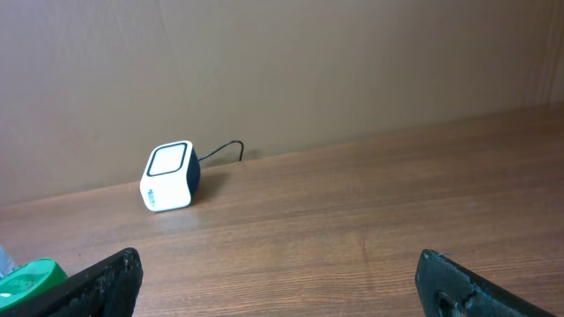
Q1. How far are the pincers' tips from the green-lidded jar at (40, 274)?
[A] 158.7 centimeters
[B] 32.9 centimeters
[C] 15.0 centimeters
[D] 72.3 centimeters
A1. B

